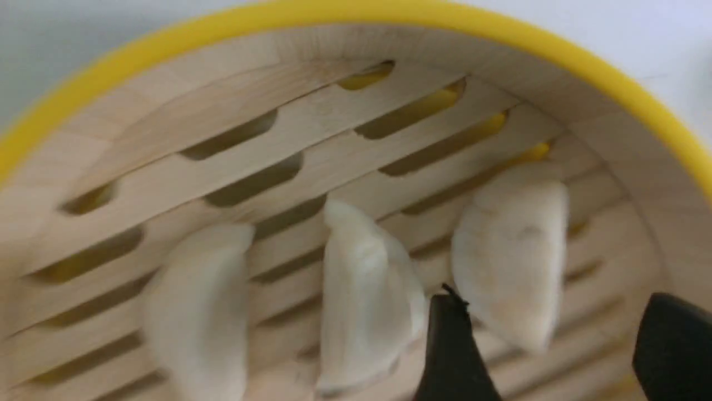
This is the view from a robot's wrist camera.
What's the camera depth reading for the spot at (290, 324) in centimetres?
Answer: 16.5 cm
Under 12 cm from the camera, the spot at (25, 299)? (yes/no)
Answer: No
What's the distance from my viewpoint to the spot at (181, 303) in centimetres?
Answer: 14.6 cm
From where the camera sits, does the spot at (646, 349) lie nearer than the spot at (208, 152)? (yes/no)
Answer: Yes
